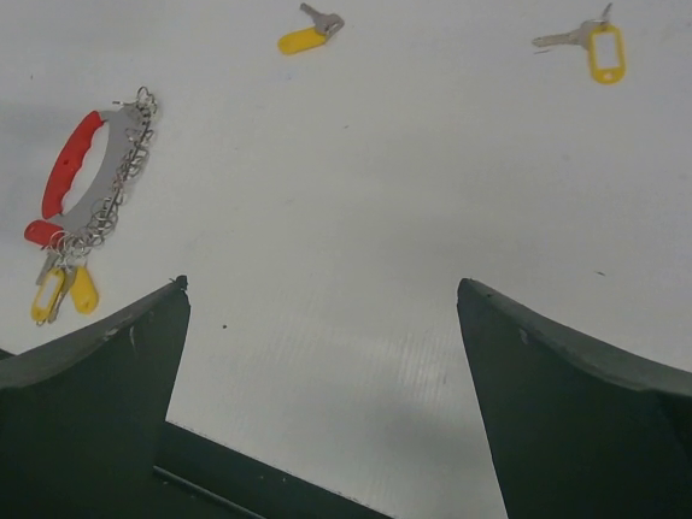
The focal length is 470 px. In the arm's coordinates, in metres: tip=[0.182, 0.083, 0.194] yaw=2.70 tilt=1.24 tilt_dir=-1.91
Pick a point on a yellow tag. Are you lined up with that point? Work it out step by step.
Yellow tag: pixel (303, 40)
Where the gripper would land if lowered vertically: (402, 350)
Offset right in the picture ~ -0.073 m
Offset up in the picture ~ 0.273 m
Picture right, in the arm's axes = (cos(yaw), sin(yaw)) = (cos(2.70), sin(2.70)) = (-0.904, 0.427)
Picture up, in the arm's axes = (-sin(yaw), cos(yaw)) = (-0.427, -0.904)
Move = offset right * picture right + offset up * picture up = -0.073 * (-0.904, 0.427) + 0.273 * (-0.427, -0.904) = (-0.051, -0.278) m
New position = tip + move = (0.182, 0.083) + (-0.051, -0.278) = (0.131, -0.195) m
Length of the move = sqrt((-0.051)**2 + (-0.278)**2) = 0.283 m
Lined up (within 0.02 m)? 0.283 >= 0.02, so no
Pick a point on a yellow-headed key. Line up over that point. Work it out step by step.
Yellow-headed key: pixel (48, 293)
Where the gripper would land if lowered vertically: (402, 350)
Offset right in the picture ~ -0.310 m
Offset up in the picture ~ 0.057 m
Picture right, in the arm's axes = (cos(yaw), sin(yaw)) = (cos(2.70), sin(2.70)) = (-0.904, 0.427)
Picture up, in the arm's axes = (-sin(yaw), cos(yaw)) = (-0.427, -0.904)
Move = offset right * picture right + offset up * picture up = -0.310 * (-0.904, 0.427) + 0.057 * (-0.427, -0.904) = (0.256, -0.184) m
New position = tip + move = (0.182, 0.083) + (0.256, -0.184) = (0.438, -0.101) m
Length of the move = sqrt(0.256**2 + (-0.184)**2) = 0.315 m
Lined up already (within 0.02 m)? 0.315 >= 0.02, so no
